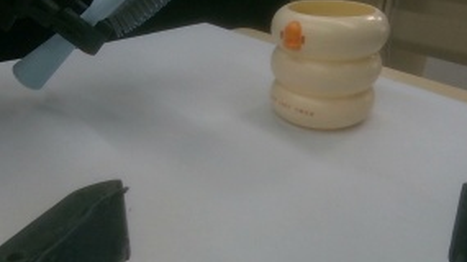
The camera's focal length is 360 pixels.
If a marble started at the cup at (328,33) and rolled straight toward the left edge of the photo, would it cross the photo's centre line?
yes
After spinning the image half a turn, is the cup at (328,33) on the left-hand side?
yes
